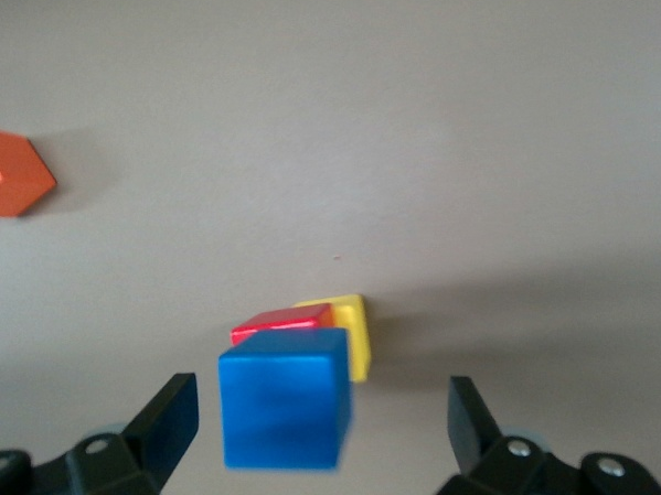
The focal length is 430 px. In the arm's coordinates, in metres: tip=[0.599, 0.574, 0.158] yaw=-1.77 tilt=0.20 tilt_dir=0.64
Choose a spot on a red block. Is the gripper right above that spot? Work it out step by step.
Red block: pixel (281, 322)
Going straight down, the gripper lands at: (334, 376)
Gap right in the image: about -0.041 m
Gap up in the image: about 0.010 m
Image right, in the arm's axes = (cos(yaw), sin(yaw)) = (cos(-1.77), sin(-1.77)) = (-0.198, -0.980)
Image up, in the arm's axes = (-sin(yaw), cos(yaw)) = (0.980, -0.198)
Move = gap right * image right + gap up * image up = -0.041 * (-0.198, -0.980) + 0.010 * (0.980, -0.198) = (0.018, 0.038) m
New position = tip + move = (0.599, 0.574) + (0.018, 0.038) = (0.617, 0.612) m
Distance to move = sqrt(0.018^2 + 0.038^2) = 0.042 m
Lined up (within 0.02 m)? 0.042 >= 0.02, so no
